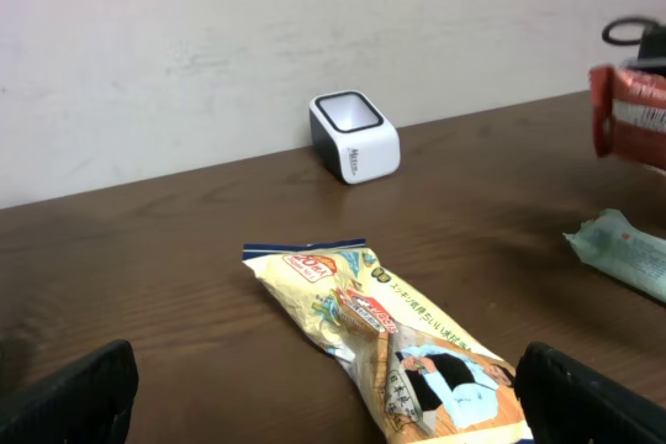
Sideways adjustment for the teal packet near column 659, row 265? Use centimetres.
25.8 cm to the right or so.
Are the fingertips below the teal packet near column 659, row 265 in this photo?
Yes.
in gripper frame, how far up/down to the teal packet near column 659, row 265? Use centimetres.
The gripper should go 9.2 cm down.
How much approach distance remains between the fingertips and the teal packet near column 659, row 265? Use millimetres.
Estimated 189 mm.
